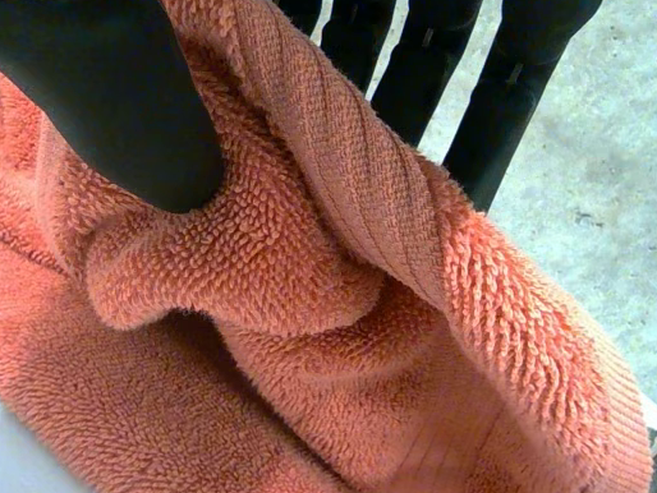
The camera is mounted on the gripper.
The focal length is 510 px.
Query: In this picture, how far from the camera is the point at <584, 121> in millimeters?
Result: 533 millimetres
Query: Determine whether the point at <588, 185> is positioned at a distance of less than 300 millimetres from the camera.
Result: no
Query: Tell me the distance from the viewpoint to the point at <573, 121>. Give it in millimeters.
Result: 537 millimetres
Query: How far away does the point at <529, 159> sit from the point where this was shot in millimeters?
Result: 561 millimetres
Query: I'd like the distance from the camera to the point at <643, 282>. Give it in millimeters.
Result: 564 millimetres
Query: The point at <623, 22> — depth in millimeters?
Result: 499 millimetres
